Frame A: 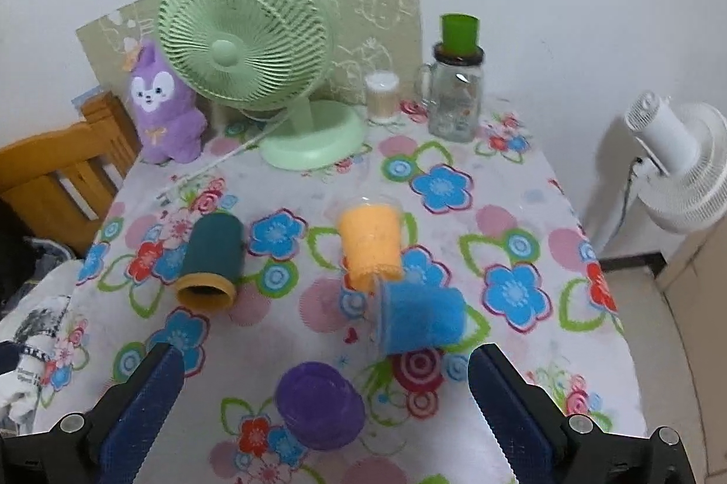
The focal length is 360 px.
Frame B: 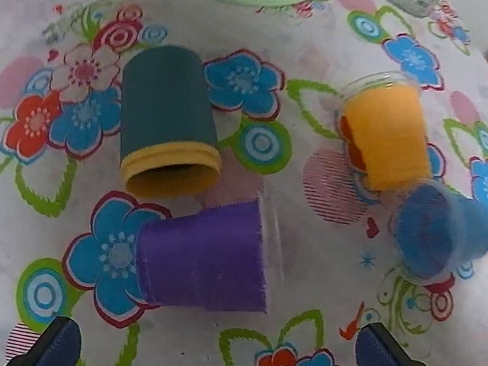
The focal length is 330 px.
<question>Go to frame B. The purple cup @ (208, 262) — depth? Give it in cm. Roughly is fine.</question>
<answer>17 centimetres.</answer>
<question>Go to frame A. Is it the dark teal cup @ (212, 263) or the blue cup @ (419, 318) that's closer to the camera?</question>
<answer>The blue cup.</answer>
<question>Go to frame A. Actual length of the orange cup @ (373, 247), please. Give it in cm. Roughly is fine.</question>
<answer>Looks like 9 centimetres.</answer>
